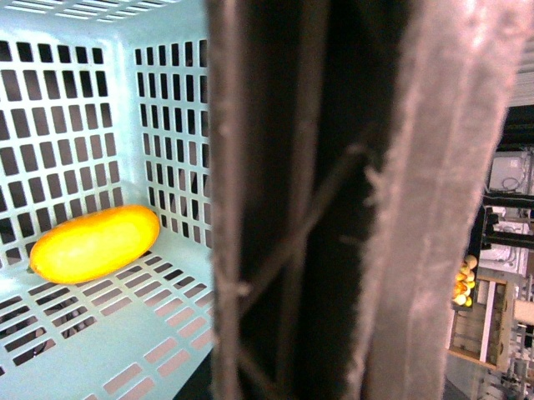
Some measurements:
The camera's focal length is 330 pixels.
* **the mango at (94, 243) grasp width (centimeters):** 5.8
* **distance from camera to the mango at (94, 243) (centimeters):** 29.1
